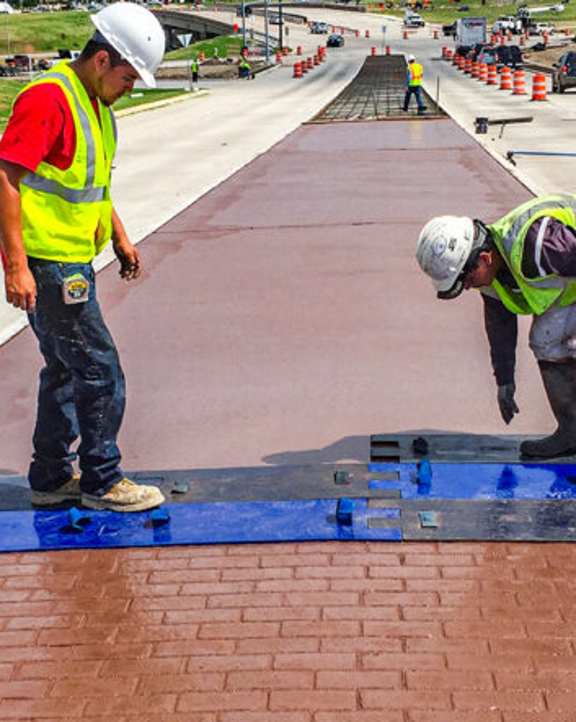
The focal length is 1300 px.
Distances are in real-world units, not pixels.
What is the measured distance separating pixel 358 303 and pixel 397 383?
240 cm

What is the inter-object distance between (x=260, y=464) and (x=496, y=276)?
1522mm

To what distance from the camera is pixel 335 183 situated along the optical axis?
61.9 ft

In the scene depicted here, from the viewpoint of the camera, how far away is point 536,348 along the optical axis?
605cm

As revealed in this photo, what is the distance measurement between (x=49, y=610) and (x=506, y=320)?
245 cm

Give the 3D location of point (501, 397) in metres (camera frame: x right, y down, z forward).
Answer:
(0.98, 0.17, 6.00)

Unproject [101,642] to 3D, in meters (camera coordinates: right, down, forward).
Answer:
(-0.65, 0.98, 4.49)

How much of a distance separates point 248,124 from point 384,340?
2660 centimetres

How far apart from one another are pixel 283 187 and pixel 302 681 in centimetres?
1510

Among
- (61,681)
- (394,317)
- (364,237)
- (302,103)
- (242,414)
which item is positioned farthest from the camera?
(302,103)

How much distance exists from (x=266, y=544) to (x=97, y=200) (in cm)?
156

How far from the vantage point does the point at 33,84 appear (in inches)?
208

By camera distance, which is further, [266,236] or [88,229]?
[266,236]

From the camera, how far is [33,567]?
519 cm

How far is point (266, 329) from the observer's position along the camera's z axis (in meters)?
9.36

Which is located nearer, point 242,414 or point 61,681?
point 61,681

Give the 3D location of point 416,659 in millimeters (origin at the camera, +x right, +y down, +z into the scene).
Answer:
(428, 988, 4273)

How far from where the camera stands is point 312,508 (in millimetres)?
5687

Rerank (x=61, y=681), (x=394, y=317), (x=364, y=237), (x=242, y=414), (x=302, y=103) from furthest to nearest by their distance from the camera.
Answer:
1. (x=302, y=103)
2. (x=364, y=237)
3. (x=394, y=317)
4. (x=242, y=414)
5. (x=61, y=681)

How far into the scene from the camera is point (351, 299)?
10.3 meters

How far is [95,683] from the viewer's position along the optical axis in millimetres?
4193

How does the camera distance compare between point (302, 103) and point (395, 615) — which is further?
point (302, 103)

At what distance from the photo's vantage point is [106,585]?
4994 millimetres
